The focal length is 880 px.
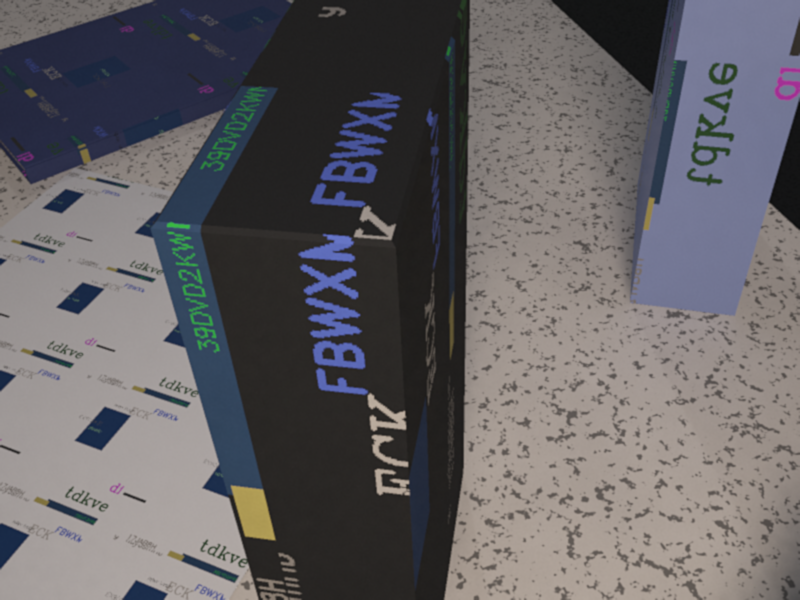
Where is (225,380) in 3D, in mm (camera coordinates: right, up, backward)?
(-30, -14, -153)

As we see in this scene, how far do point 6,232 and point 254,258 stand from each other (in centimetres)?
34.0

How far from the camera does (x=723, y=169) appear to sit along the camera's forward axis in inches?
12.56

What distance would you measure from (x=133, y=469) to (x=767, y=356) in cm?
24.6

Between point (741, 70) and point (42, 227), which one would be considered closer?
point (741, 70)

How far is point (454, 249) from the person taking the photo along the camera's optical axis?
0.685 feet

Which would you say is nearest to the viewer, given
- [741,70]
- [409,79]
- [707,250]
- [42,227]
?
[409,79]

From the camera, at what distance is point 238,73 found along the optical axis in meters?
0.517

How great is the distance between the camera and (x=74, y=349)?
36.4 cm

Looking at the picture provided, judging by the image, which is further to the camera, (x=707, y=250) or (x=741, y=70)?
(x=707, y=250)

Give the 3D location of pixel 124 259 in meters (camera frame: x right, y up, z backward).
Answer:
(-0.128, 0.019, -0.407)

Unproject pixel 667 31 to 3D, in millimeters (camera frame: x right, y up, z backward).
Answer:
(108, 109, -354)

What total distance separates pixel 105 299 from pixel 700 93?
258 mm

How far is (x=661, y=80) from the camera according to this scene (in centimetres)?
35.2

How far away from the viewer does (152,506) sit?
0.304 meters

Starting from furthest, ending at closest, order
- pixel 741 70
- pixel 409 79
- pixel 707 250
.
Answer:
pixel 707 250
pixel 741 70
pixel 409 79

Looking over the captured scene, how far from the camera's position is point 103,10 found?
2.024 feet

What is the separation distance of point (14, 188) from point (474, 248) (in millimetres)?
243

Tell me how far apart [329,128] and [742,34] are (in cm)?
19.2

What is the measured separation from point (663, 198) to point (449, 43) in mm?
186

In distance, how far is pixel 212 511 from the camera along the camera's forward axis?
30.2 cm

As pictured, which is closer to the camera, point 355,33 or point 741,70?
point 355,33

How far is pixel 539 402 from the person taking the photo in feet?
1.092
